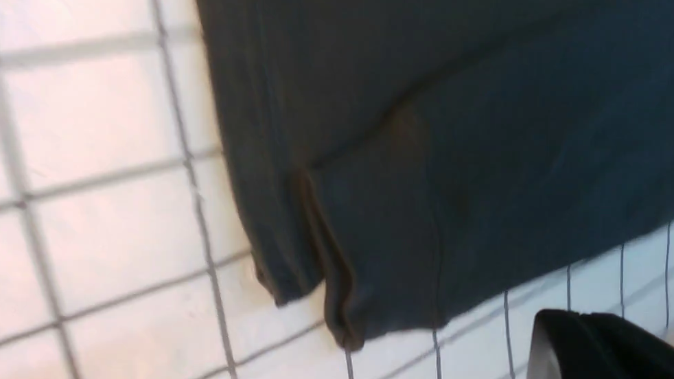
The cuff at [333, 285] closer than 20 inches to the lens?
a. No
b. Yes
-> b
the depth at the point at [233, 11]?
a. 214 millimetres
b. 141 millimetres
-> a
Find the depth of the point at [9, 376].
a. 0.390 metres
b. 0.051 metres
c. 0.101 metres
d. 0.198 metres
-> d
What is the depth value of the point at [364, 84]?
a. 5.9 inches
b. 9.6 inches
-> b
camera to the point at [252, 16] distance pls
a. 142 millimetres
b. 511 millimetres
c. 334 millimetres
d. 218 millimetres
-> d
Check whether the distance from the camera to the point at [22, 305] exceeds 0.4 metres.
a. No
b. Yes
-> a
